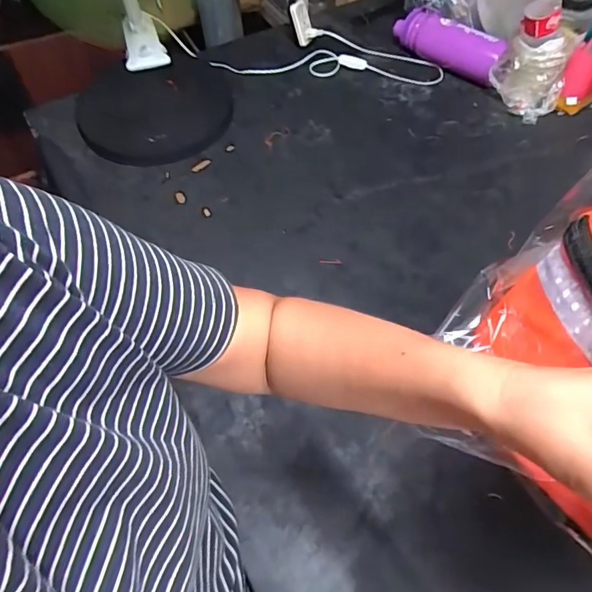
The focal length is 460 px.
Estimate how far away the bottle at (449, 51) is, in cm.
90.2
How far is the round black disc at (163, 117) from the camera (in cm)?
84.2
